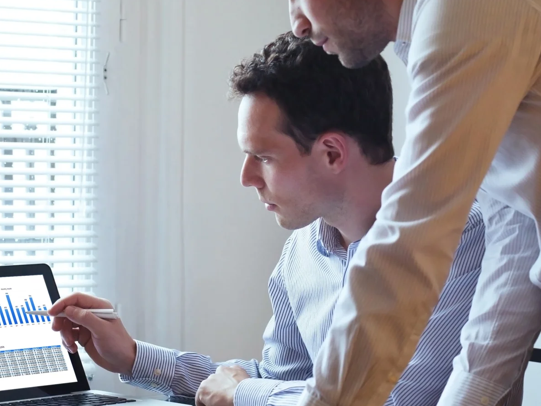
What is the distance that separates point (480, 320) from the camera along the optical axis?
1.50 meters

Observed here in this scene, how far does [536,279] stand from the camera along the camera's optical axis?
4.58 feet

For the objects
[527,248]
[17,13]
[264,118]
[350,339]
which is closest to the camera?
[350,339]

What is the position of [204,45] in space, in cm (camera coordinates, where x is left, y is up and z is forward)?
(20, 47, 304)

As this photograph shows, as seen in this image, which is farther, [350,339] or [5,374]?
[5,374]

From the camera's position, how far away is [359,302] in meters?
1.19

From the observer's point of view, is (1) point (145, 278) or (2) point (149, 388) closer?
(2) point (149, 388)

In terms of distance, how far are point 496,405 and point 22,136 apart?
6.00 ft

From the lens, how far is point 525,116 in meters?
1.32

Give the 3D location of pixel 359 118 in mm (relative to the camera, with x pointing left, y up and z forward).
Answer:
(-163, 155, 1891)

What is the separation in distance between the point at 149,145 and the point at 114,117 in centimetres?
13

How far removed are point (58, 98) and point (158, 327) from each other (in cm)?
73

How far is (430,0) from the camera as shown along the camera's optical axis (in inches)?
50.5

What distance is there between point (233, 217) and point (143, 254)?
0.29 meters

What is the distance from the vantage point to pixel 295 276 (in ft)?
6.64

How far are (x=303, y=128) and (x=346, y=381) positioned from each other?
81 cm

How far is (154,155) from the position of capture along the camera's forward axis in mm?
3031

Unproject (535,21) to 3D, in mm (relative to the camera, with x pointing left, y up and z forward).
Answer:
(-319, 219, 1250)

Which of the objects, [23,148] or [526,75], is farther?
[23,148]

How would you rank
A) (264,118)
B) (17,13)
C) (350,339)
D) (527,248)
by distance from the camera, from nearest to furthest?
(350,339), (527,248), (264,118), (17,13)

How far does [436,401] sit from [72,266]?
1.62 meters

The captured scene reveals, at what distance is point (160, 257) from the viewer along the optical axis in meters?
3.01

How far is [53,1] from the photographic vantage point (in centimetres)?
295
